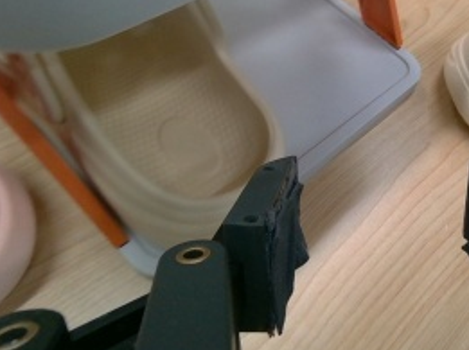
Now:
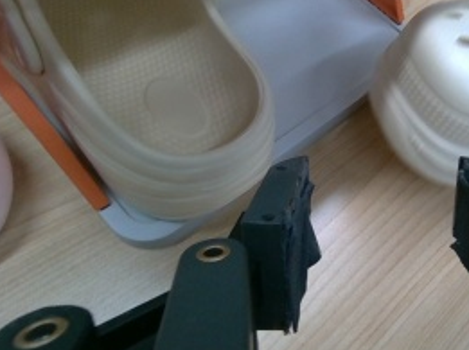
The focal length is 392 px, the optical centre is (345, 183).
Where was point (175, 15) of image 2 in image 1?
[184, 55]
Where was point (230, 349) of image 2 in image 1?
on the gripper
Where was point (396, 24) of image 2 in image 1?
[395, 48]
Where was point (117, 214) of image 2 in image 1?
[135, 251]
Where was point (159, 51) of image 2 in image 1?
[170, 90]
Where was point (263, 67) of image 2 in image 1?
[268, 97]
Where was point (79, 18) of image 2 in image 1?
[93, 60]
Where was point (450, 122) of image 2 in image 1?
moved
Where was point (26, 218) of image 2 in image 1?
[47, 256]
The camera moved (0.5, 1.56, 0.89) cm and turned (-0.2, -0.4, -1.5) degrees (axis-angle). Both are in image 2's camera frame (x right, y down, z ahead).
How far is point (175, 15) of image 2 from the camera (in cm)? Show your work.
Same point in image 1: (184, 55)
Lens distortion: small
With the camera's turn undone = (184, 55) rotated by (0.2, 0.4, 1.5) degrees = (190, 50)
Parallax in y = 50 - 15 = 35 px
Pixels from centre = 50 - 183 = -133 px
Depth = (focal length × move down - pixels from centre × move ahead) / parallax = (392 × 1.56 - (-133) × 0.89) / 35 = (611.52 - (-118.37)) / 35 = 729.89 / 35 = 20.9 cm
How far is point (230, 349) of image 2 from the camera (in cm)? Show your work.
Same point in image 1: it moves with the camera, so can't triangulate
Depth by eye ≈ 5.2 cm
